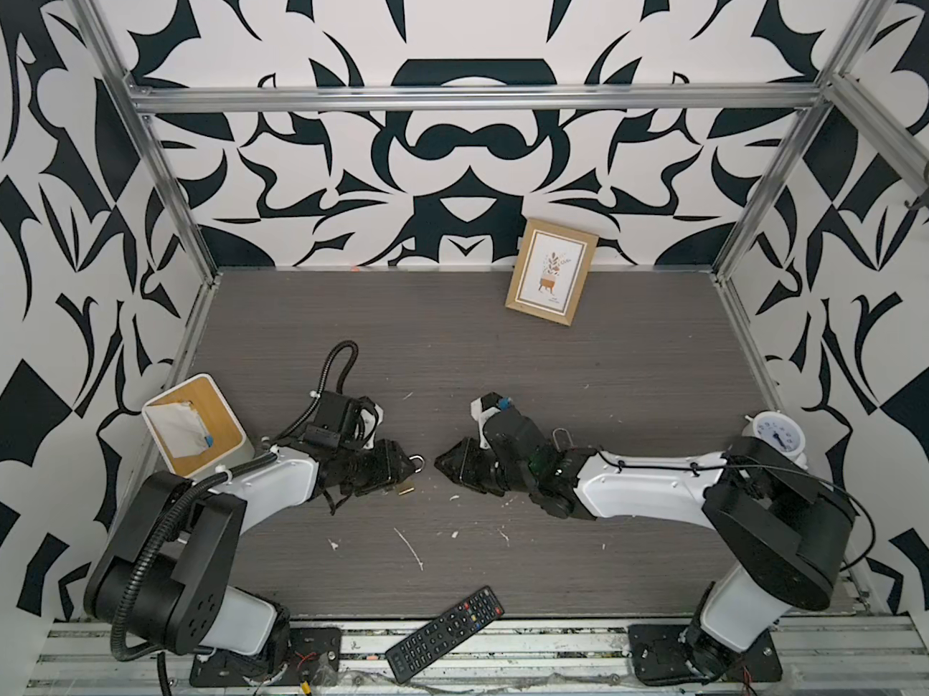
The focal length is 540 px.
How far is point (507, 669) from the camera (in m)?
0.75
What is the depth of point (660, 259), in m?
1.28
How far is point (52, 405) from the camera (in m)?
0.82
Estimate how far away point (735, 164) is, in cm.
108.2
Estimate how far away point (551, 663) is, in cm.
75.8
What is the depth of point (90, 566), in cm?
86.7
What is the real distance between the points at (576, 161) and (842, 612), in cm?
86.7
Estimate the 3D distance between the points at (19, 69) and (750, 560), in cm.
103.0
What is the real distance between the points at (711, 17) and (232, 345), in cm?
107.1
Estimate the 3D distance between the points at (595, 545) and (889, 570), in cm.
44.5
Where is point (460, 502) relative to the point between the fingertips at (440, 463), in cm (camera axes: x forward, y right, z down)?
2.4, 3.3, 7.0
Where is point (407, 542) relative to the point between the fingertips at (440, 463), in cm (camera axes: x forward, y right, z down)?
-1.3, -5.2, 12.2
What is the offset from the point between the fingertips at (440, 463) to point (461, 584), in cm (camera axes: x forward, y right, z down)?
-5.4, 3.3, 17.0
